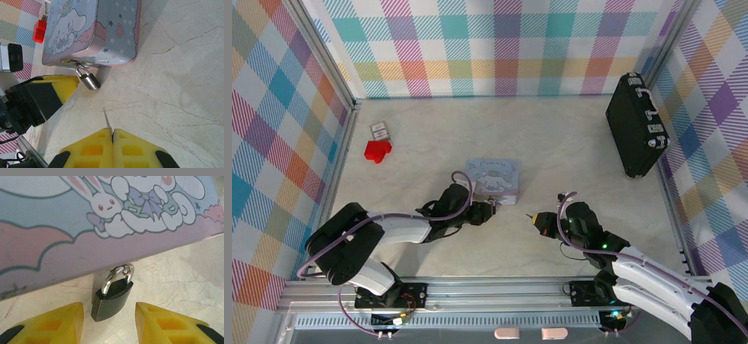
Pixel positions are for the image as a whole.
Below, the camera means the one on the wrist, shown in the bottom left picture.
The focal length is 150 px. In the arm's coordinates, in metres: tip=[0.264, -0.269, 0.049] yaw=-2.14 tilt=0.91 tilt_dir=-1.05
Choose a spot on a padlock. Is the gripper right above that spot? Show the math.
Padlock: at (112, 297)
Going straight down, the gripper lands at: (101, 309)
Error right in the image ~ 0.005 m
Error up in the image ~ 0.008 m
Image right, in the arm's axes = (cos(yaw), sin(yaw)) = (cos(-2.14), sin(-2.14)) = (-0.539, -0.842)
Image up, in the arm's axes = (-sin(yaw), cos(yaw)) = (0.842, -0.539)
Move = error right * image right + error up * image up = 0.005 * (-0.539, -0.842) + 0.008 * (0.842, -0.539) = (0.004, -0.009) m
Goal = tip + move = (0.264, -0.269) + (0.004, -0.009) = (0.268, -0.278) m
Length of the move = sqrt(0.004**2 + (-0.009)**2) = 0.010 m
Lined up (within 0.02 m)? 0.010 < 0.02, so yes
